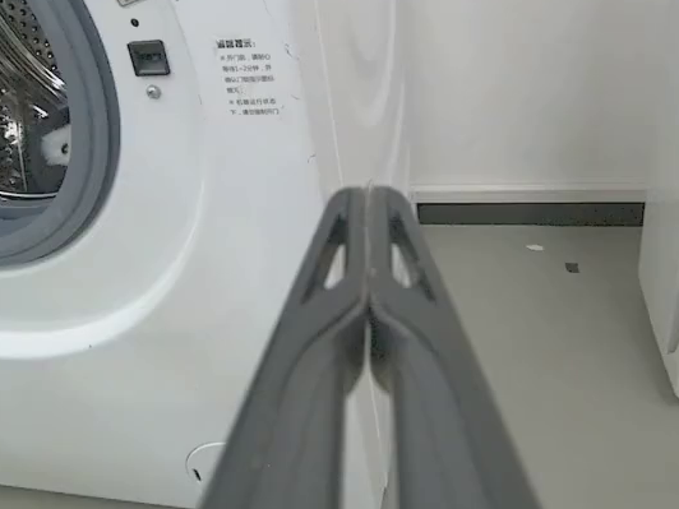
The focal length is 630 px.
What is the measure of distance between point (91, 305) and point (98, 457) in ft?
0.626

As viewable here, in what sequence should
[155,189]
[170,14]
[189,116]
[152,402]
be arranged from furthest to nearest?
1. [152,402]
2. [155,189]
3. [189,116]
4. [170,14]

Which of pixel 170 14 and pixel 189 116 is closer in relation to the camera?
pixel 170 14

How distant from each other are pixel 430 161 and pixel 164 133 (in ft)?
1.997

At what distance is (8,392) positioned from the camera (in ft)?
1.944

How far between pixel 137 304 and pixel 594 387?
0.518m

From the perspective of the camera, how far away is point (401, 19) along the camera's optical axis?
81.1 cm

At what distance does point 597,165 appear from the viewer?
35.21 inches

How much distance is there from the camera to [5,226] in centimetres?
52.4

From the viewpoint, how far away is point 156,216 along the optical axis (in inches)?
17.71

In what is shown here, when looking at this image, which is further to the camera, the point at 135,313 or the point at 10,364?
the point at 10,364

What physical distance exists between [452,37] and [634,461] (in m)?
0.554

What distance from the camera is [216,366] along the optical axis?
509 mm

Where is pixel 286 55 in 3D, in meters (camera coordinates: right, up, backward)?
(-0.029, 0.110, -0.335)

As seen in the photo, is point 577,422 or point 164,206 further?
point 577,422

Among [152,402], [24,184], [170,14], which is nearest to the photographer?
[170,14]

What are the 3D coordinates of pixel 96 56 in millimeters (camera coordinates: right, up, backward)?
(-152, 123, -381)

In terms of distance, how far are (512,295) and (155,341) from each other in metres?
0.533

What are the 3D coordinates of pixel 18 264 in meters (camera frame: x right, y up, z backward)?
(-0.258, -0.007, -0.513)

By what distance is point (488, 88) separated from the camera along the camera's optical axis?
0.860 meters

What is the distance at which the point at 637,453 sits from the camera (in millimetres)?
662

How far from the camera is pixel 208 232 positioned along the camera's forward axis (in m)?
0.423

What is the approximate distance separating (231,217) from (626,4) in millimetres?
621
